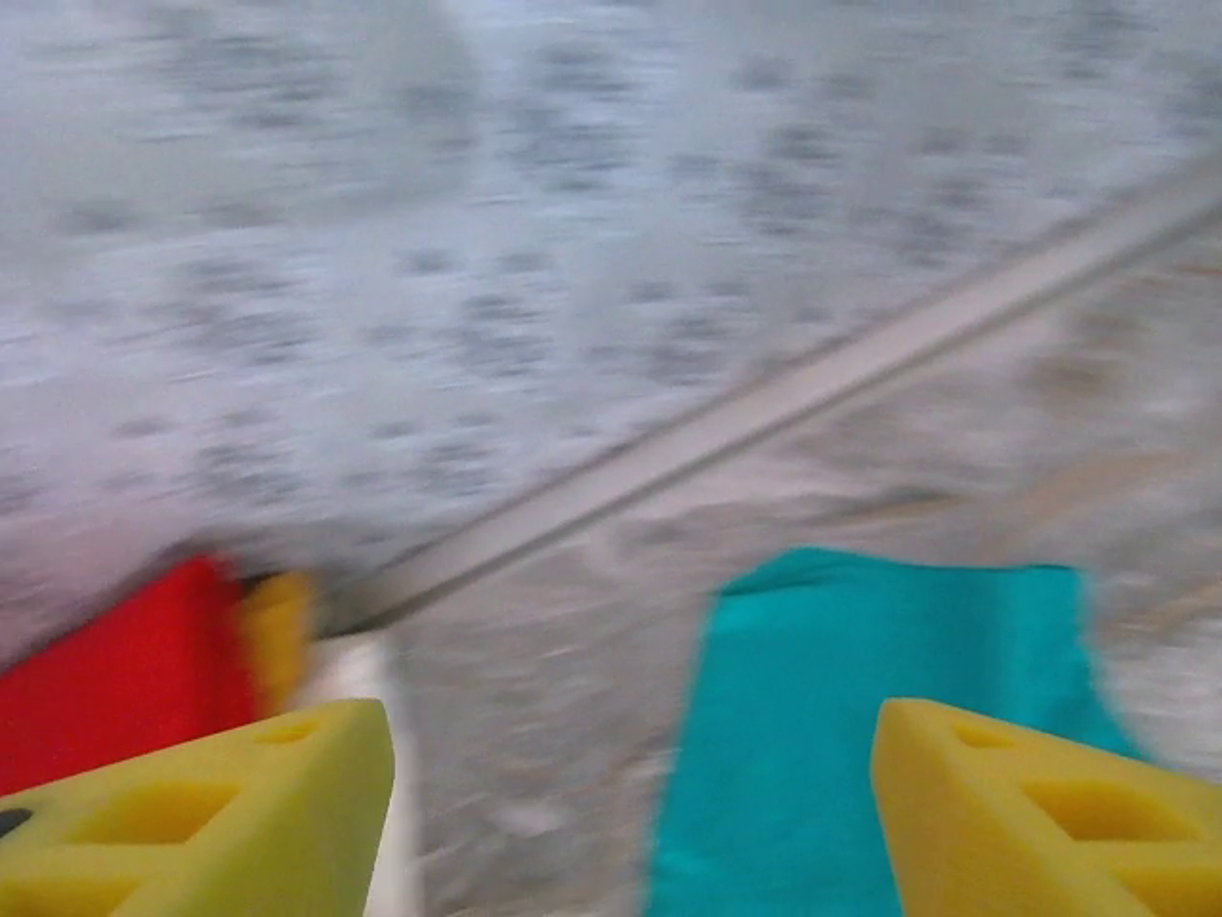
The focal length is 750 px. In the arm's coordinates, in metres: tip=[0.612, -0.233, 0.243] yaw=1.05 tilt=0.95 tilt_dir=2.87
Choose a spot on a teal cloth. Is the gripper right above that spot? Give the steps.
Teal cloth: at (770, 831)
Where the gripper would land: (821, 803)
Error right in the picture ~ -0.019 m
Error up in the picture ~ -0.009 m
Picture right, in the arm's axes = (cos(yaw), sin(yaw)) = (cos(1.05), sin(1.05)) = (0.498, 0.867)
Picture up, in the arm's axes = (-sin(yaw), cos(yaw)) = (-0.867, 0.498)
Move = error right * picture right + error up * picture up = -0.019 * (0.498, 0.867) + (-0.009) * (-0.867, 0.498) = (-0.002, -0.021) m
New position = tip + move = (0.612, -0.233) + (-0.002, -0.021) = (0.610, -0.254) m
Length of the move = sqrt((-0.002)**2 + (-0.021)**2) = 0.021 m
Lined up (within 0.02 m)? 0.021 >= 0.02, so no
